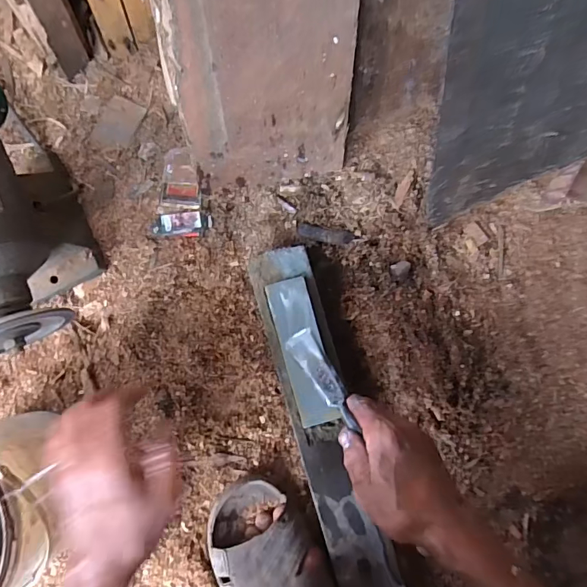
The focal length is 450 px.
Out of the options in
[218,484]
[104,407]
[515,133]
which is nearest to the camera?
[104,407]

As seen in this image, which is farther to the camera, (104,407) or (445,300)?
(445,300)

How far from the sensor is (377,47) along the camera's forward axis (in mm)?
507

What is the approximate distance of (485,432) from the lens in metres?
0.57

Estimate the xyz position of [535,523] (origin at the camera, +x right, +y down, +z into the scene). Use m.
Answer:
(0.311, 0.294, 0.574)

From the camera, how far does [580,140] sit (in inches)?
21.52

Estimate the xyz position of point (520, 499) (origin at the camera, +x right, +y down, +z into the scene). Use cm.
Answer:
(29.2, 26.5, 57.7)

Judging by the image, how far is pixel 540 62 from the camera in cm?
41.1

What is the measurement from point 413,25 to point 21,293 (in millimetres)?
512

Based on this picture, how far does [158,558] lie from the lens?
0.55 m

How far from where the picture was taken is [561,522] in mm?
579

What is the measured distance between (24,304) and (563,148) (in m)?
0.64

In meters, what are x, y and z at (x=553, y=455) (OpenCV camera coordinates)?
(0.338, 0.210, 0.582)

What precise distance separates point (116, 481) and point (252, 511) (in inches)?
10.15

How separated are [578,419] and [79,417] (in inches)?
23.29

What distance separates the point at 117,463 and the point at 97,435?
0.03m

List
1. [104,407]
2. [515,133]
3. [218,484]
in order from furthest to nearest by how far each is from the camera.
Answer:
[218,484], [515,133], [104,407]

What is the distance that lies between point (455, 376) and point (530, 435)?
13.1cm

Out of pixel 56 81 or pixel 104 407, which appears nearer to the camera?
pixel 104 407

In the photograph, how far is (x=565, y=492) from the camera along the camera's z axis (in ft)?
1.91

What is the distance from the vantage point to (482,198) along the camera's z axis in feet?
1.90

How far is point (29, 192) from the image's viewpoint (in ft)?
1.72

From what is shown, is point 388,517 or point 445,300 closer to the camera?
point 388,517
